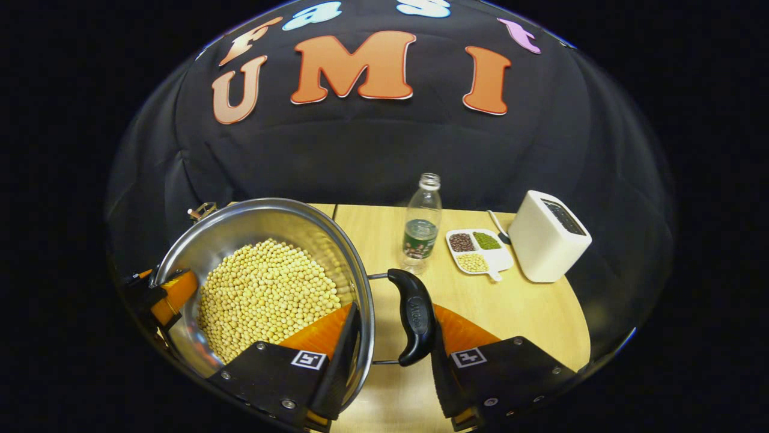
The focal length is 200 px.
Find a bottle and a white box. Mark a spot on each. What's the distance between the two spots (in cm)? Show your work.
Bottle: at (423, 211), depth ≈ 29.1 cm
White box: at (548, 247), depth ≈ 29.6 cm
Difference in the image plane ≈ 28.7 cm
Depth difference = 29.6 − 29.1 = 0.5 cm
Straight-line distance = √(difference in the image plane² + depth difference²) = √(28.7² + 0.5²) = 28.7 cm
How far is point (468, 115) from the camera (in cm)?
44.6
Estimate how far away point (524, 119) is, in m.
0.417
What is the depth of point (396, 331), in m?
0.289
